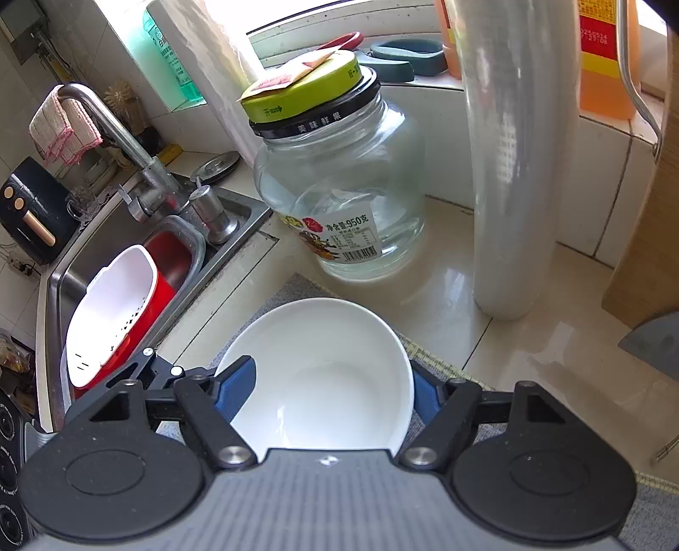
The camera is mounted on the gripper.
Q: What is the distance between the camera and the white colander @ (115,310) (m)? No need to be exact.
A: approx. 0.41 metres
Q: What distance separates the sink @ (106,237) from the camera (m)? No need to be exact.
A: approx. 0.68 metres
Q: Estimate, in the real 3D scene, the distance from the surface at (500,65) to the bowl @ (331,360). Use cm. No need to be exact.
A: approx. 15 centimetres
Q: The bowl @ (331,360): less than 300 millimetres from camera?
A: yep
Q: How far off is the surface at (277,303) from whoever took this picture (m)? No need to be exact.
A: approx. 0.26 metres
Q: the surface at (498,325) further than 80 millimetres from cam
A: yep
